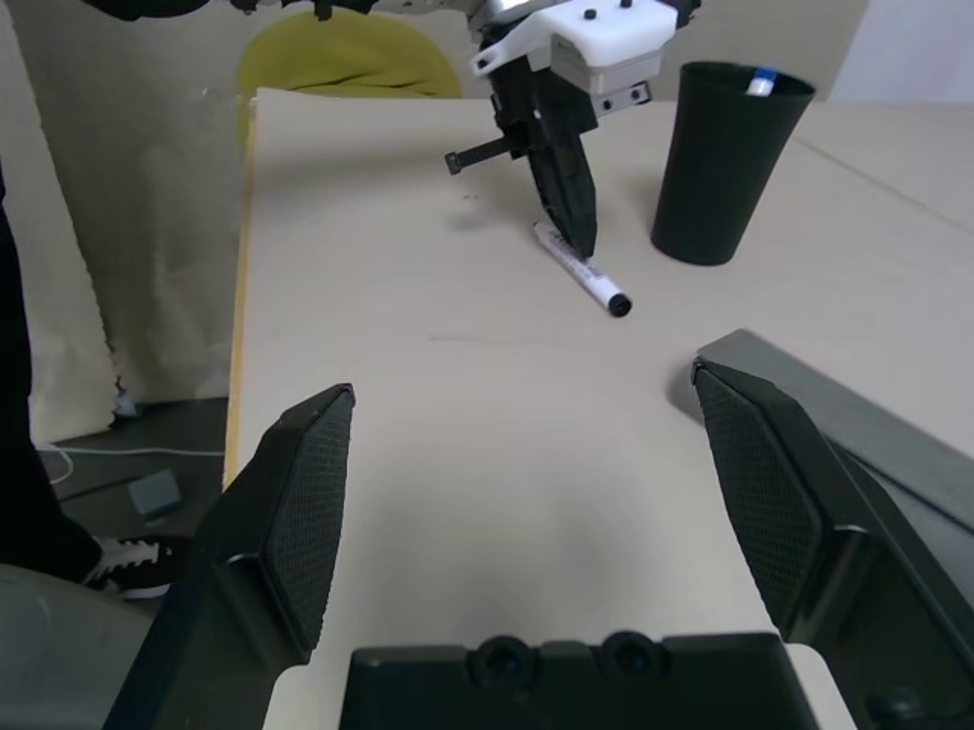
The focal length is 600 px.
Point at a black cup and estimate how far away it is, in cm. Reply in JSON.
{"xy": [732, 133], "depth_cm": 36.5}
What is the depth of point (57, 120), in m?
0.927
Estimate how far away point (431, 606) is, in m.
0.215
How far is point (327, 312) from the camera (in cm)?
34.7
